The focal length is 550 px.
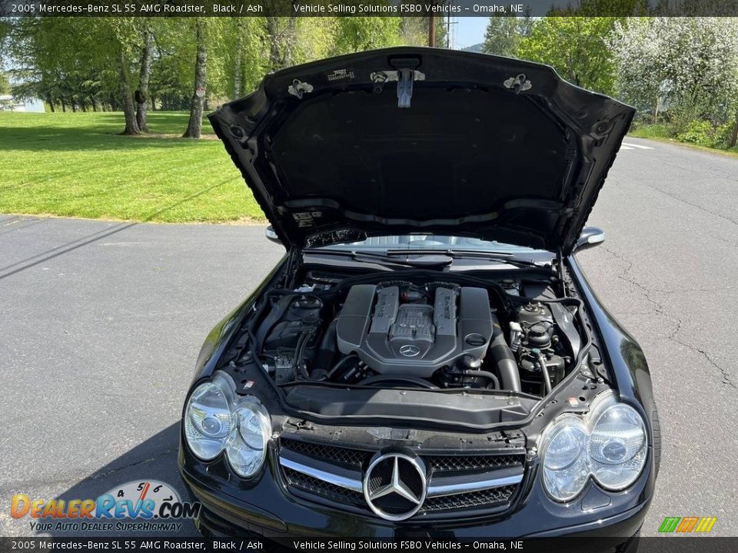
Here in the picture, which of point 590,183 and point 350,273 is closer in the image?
point 590,183

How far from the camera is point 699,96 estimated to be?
25.6 meters

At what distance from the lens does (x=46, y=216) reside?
32.4 feet

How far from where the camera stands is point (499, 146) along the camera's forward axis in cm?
296

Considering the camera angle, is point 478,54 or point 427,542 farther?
point 478,54

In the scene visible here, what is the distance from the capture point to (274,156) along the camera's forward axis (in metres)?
3.08

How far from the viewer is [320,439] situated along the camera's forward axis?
2.06 m

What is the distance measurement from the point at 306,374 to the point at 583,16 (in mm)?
46823

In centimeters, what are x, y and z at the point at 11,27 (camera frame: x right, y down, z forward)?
(-1377, -962, 2128)

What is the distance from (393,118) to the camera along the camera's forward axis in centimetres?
286

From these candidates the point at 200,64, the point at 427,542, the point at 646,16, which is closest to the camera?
the point at 427,542

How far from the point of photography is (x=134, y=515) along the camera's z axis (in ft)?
9.16

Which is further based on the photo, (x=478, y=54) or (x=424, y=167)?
(x=424, y=167)

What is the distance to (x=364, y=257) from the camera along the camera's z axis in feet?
11.6

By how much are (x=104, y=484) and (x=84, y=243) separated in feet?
19.6

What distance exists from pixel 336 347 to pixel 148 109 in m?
66.7

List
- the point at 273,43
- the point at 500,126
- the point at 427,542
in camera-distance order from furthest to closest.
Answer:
the point at 273,43
the point at 500,126
the point at 427,542

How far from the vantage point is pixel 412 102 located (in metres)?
2.75

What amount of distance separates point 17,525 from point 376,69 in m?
2.78

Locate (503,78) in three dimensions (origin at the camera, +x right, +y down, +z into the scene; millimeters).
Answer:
(579, -849, 2367)

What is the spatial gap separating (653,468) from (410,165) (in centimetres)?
193

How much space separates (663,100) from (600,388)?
31775 millimetres

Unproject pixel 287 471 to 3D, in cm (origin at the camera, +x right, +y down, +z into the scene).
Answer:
(-31, 74, 209)
